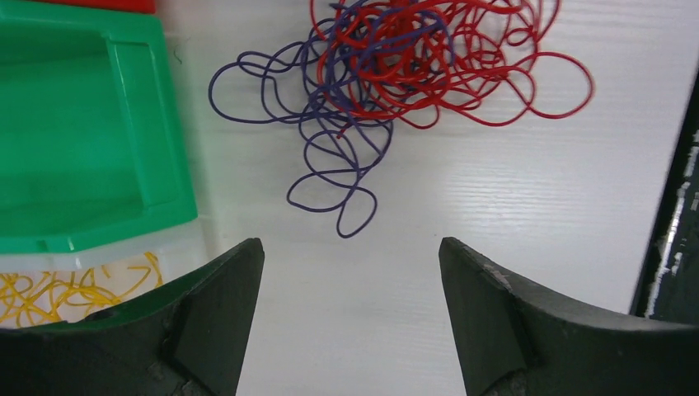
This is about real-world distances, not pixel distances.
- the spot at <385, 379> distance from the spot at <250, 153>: 19.7 cm
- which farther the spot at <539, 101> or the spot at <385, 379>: the spot at <385, 379>
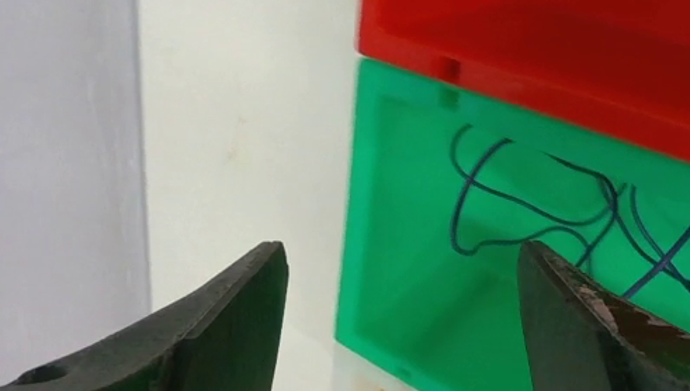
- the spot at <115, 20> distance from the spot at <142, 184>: 12.1 cm
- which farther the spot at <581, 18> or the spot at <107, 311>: the spot at <107, 311>
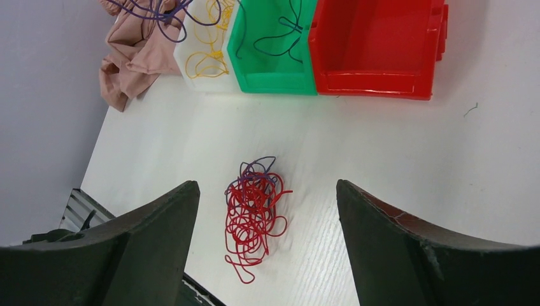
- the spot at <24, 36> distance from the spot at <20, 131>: 20.1 cm
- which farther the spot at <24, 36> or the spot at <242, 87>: the spot at <24, 36>
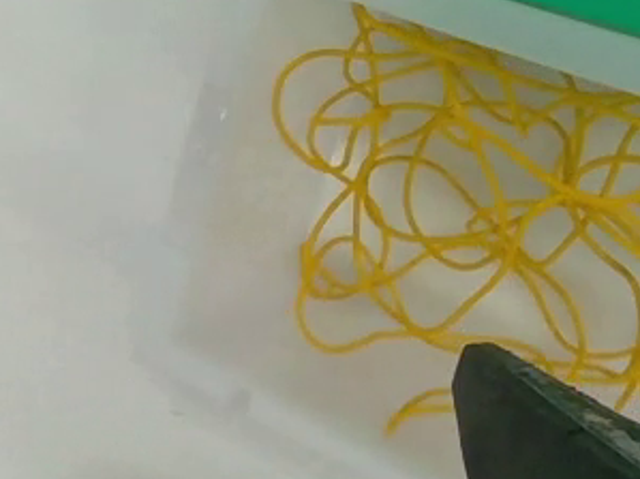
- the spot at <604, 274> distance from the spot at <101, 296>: 18.5 cm
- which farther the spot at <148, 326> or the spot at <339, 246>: the spot at <148, 326>
